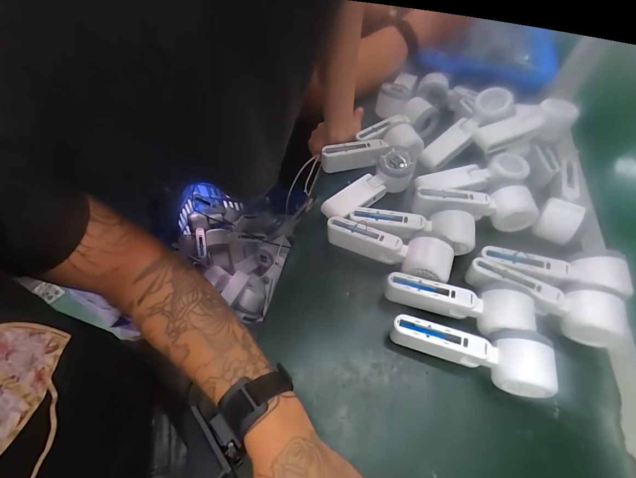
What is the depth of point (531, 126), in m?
0.47
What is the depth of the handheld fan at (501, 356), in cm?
35.1
